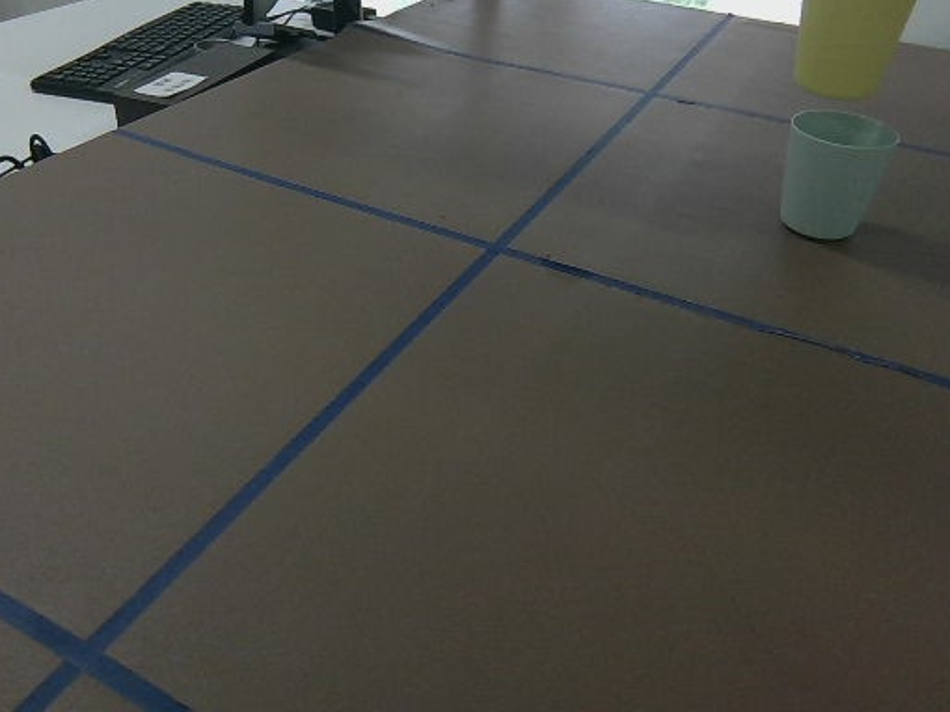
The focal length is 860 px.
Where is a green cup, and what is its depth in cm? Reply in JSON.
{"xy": [835, 172], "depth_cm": 64.3}
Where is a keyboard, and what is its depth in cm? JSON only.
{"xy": [149, 51], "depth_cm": 120.9}
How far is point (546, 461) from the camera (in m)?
0.460
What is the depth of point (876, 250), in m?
0.670
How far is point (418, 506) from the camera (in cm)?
43.0
